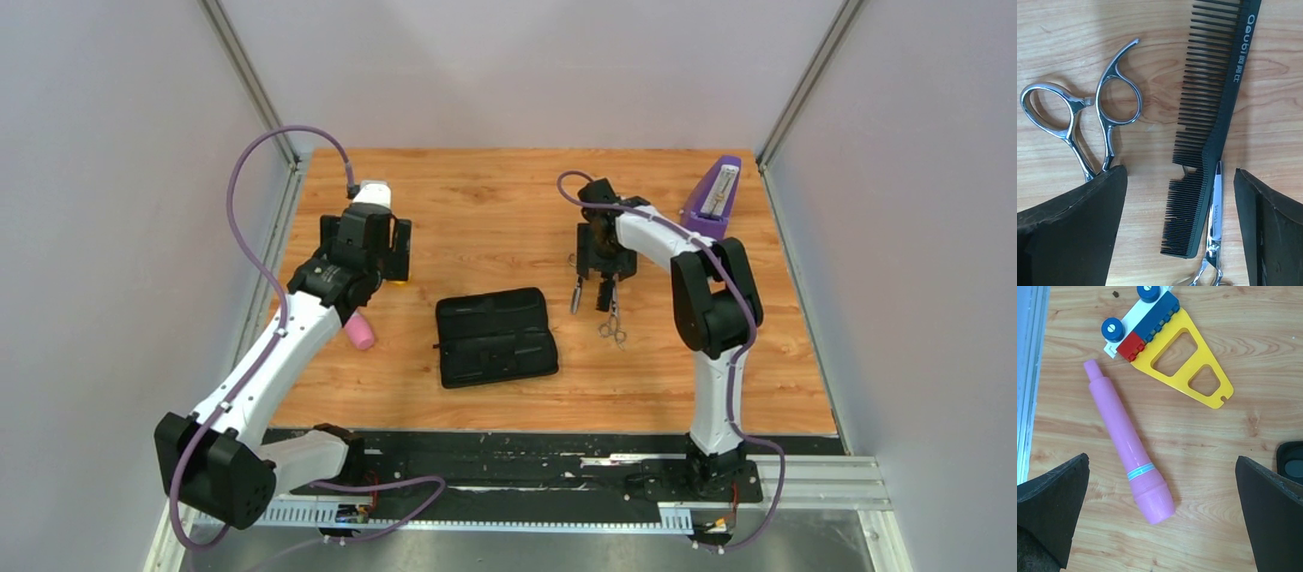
- the straight black comb at pixel (1215, 119) distance from lens: 13.6 cm
- the straight black comb at pixel (1215, 119) horizontal side vs hand: right
